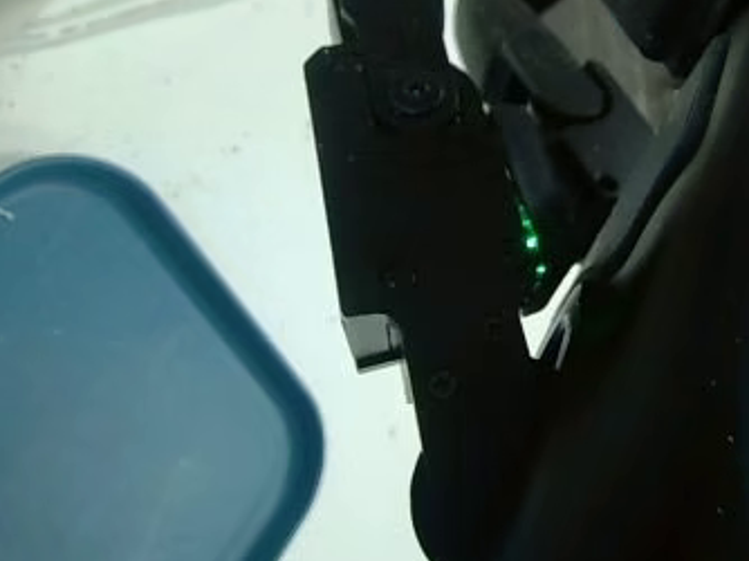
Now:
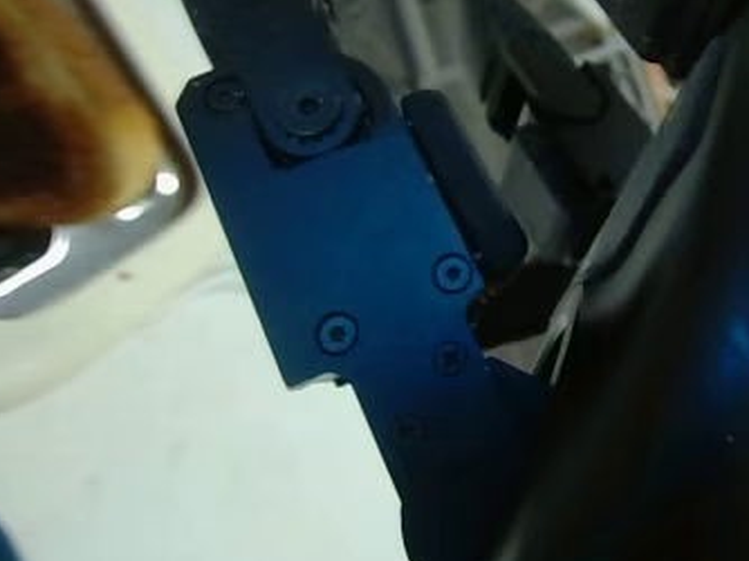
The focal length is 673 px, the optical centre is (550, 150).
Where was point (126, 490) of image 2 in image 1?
[269, 160]
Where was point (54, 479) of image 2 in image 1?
[191, 144]
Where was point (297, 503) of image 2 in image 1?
hidden
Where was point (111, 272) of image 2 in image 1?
out of view
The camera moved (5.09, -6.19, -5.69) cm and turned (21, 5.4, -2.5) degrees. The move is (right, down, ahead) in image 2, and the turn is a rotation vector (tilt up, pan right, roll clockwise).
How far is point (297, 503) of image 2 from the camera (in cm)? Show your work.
In image 1: hidden, so can't triangulate
Depth by eye: about 42.6 cm
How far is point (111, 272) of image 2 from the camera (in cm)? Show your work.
In image 1: out of view, so can't triangulate
Depth by eye: about 18.2 cm
